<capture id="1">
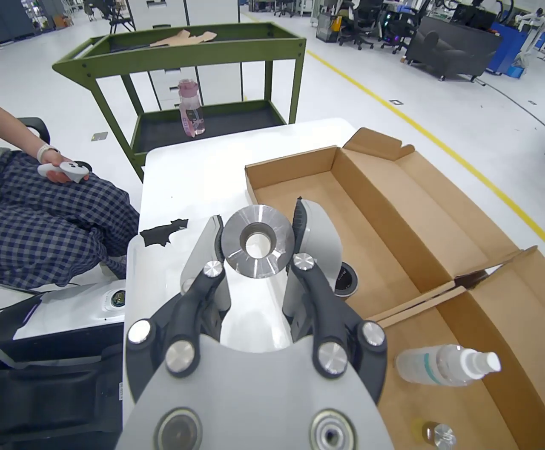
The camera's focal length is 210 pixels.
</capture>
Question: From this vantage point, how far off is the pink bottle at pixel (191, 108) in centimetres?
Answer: 82.9cm

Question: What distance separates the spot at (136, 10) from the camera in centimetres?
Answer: 112.2cm

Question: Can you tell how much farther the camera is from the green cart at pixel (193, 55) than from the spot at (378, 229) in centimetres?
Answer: 18.8cm

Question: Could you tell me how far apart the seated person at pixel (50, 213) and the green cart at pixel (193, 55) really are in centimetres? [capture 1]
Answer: 59.5cm

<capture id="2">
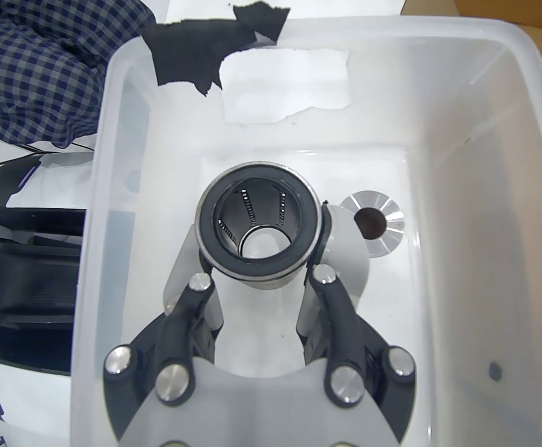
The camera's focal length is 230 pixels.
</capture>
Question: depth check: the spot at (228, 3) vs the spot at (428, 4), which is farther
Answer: the spot at (228, 3)

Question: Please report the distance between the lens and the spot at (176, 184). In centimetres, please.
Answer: 17.7cm

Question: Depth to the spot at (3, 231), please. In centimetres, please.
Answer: 44.4cm

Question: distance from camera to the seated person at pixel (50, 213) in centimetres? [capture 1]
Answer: 54.6cm

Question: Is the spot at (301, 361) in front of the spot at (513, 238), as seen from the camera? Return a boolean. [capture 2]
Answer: false

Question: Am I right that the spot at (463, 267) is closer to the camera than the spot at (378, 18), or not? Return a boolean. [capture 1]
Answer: true

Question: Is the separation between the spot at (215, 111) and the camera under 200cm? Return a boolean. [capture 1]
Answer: true

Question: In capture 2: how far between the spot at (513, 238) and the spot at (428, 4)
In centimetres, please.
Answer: 18.2cm

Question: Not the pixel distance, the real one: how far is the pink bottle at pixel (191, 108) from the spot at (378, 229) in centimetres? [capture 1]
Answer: 82.3cm

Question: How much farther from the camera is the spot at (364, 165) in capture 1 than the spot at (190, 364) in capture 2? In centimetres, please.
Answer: 34.1cm

